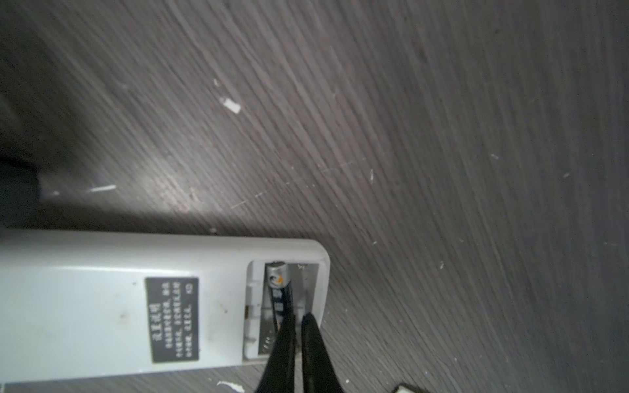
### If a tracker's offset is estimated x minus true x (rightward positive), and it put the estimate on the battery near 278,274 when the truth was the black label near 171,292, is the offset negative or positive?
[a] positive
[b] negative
a

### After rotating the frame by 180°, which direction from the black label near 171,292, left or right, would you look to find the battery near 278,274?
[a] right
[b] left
b

